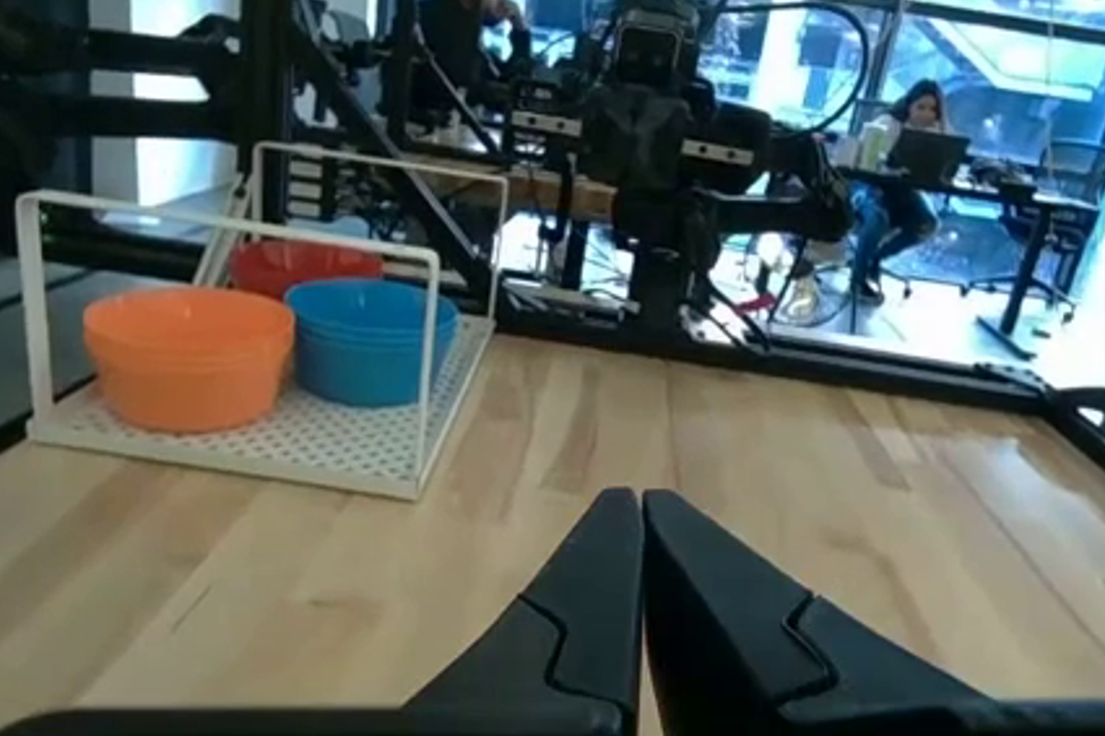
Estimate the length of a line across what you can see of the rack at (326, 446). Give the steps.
Physical size ≈ 29.1 cm
Edges: (24, 313), (471, 380)
Size in the image = √((471 − 24)² + (380 − 313)²) = 452 px
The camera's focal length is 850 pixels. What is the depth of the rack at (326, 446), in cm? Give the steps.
Depth = focal length × physical size ÷ size in the image = 850 × 29.1 ÷ 452 = 54.7 cm
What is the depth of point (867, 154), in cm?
449.8
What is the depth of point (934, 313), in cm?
477.8
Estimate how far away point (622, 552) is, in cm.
8.6
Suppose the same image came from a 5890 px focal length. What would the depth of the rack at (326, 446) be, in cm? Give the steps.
Depth = focal length × physical size ÷ size in the image = 5890 × 29.1 ÷ 452 = 379.2 cm
